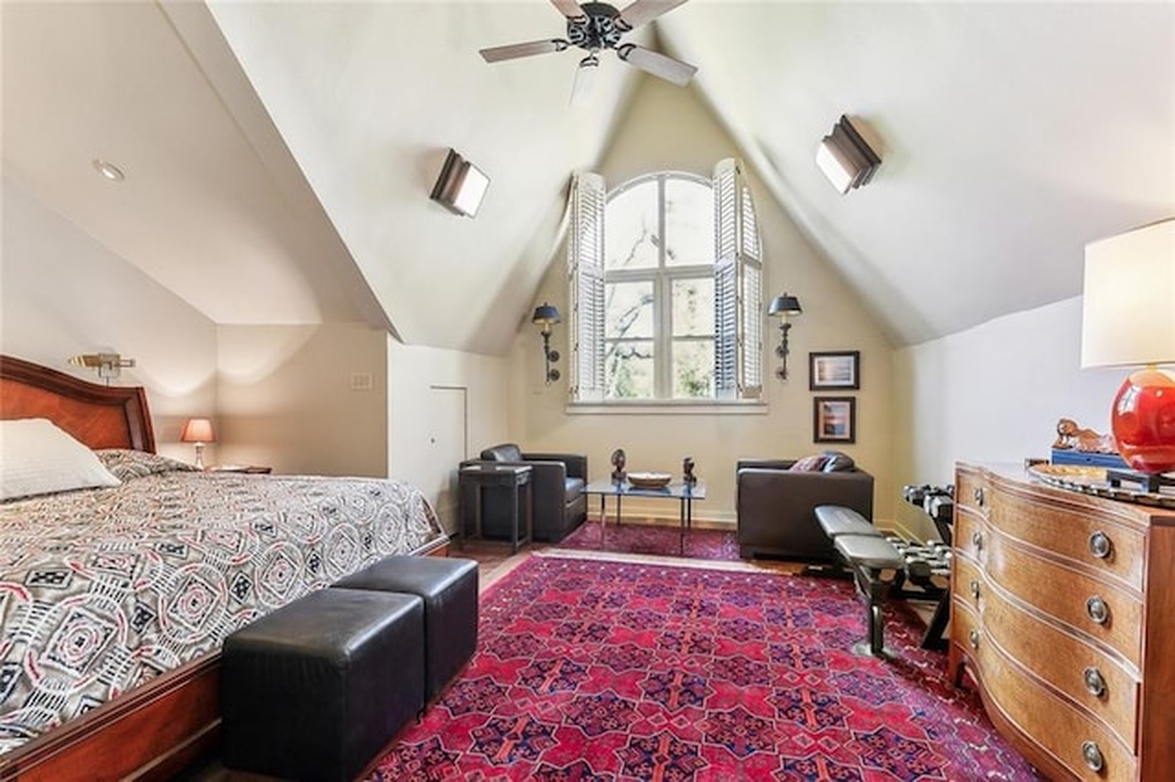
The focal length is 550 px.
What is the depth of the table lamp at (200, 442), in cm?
396.5
